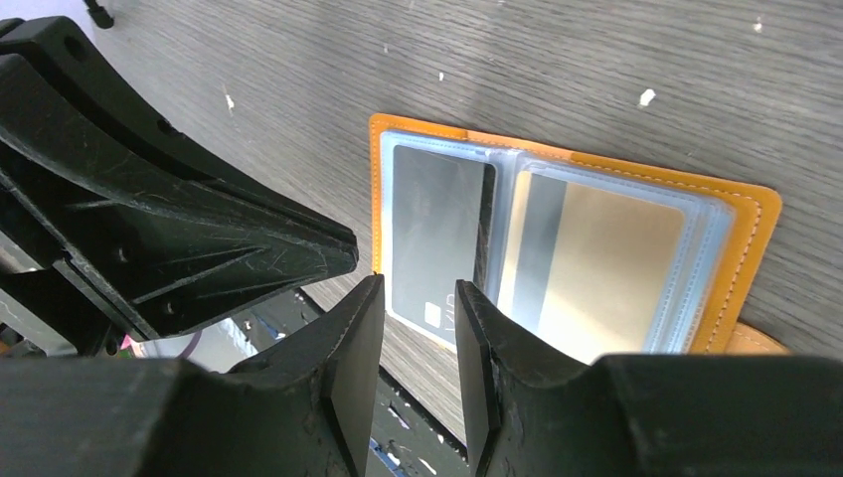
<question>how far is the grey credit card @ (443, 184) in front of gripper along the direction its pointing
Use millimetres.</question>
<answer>50 millimetres.</answer>
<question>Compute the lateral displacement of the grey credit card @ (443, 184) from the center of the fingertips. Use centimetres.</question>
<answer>Right by 1.1 centimetres.</answer>
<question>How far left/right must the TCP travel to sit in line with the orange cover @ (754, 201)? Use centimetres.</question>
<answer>Right by 9.2 centimetres.</answer>
